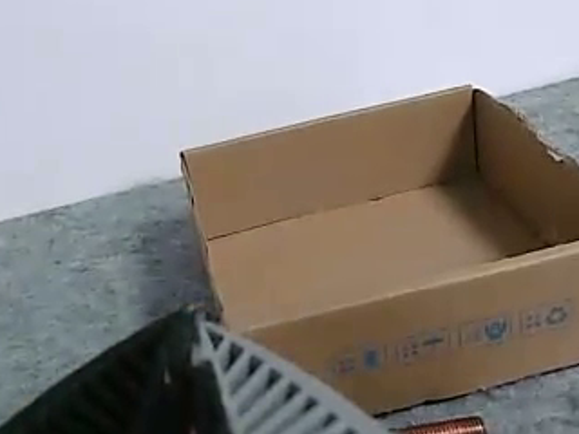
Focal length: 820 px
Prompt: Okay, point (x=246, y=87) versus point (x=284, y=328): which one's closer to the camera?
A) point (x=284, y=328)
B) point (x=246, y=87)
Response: A

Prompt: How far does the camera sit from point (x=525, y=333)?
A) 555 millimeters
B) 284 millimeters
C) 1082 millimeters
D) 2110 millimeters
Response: B

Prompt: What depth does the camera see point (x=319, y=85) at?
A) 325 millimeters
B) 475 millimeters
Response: B

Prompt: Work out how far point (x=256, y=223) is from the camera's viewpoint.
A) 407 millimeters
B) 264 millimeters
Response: A

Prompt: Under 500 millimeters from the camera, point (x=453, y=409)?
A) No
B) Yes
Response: B

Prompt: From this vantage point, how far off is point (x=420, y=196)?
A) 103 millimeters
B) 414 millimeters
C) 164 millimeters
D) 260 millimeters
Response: B

